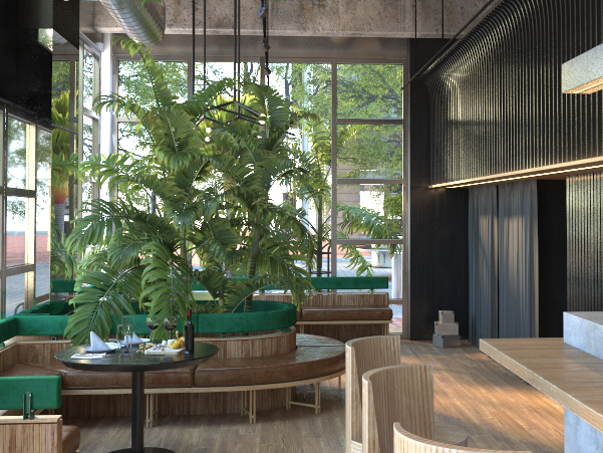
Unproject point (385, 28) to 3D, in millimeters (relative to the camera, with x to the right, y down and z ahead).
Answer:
(1064, -2502, 11134)

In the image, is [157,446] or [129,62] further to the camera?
[129,62]

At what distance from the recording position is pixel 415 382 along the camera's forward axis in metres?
3.45

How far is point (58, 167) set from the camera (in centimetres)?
797

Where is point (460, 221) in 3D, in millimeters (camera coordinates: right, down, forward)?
(2128, -68, 11849)

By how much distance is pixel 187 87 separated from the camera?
11895mm

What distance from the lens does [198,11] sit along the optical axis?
1107 cm

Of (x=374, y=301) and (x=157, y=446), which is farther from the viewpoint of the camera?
(x=374, y=301)

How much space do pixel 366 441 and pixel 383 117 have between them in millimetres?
9211

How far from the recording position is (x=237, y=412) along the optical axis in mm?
7706

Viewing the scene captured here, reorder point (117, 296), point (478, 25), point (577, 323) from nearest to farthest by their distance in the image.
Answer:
point (577, 323)
point (117, 296)
point (478, 25)

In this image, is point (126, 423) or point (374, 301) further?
point (374, 301)

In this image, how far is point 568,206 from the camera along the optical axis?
7.71 meters

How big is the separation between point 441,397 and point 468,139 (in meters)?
2.85

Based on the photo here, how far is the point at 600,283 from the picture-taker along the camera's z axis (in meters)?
6.96

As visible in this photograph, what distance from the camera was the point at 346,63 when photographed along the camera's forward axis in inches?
472

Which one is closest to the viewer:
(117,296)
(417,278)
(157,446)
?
(157,446)

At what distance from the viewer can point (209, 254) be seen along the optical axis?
900 centimetres

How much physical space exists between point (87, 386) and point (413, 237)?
5.77 meters

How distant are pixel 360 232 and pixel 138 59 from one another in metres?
3.75

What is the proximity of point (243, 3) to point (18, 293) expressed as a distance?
502cm

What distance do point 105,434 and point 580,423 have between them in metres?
4.04

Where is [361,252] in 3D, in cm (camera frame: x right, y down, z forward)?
(82, 35, 1205)
